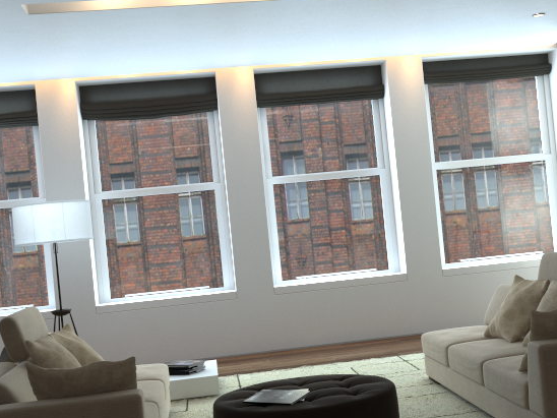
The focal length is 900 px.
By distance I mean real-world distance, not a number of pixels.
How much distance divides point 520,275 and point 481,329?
329 centimetres

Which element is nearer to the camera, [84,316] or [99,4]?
[99,4]

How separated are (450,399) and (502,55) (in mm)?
5183

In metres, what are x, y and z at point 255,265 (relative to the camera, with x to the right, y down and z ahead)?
(-0.24, 0.60, 9.56)

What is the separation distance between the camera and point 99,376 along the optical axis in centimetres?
434

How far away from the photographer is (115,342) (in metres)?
9.41

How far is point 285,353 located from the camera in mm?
9319

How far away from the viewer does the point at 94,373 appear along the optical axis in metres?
4.34

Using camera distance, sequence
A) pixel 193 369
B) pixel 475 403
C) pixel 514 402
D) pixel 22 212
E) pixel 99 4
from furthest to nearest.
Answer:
pixel 22 212 > pixel 193 369 > pixel 99 4 > pixel 475 403 > pixel 514 402

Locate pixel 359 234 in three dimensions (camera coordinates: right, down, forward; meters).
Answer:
(0.90, 0.28, 9.99)

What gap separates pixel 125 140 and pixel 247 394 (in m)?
5.18

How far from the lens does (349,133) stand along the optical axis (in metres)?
10.1

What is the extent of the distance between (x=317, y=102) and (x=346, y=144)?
0.58m

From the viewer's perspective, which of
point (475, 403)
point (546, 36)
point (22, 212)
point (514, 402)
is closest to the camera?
point (514, 402)

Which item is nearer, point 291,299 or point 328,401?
point 328,401

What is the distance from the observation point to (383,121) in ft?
33.0

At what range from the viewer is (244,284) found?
9539 mm

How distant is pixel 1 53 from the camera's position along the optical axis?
25.7 ft

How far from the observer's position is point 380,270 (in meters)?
10.00

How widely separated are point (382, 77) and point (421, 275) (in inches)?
87.8

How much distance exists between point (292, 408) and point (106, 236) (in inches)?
215

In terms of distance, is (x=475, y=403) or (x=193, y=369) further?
(x=193, y=369)

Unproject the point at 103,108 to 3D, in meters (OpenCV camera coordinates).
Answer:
(-1.84, -1.06, 9.67)
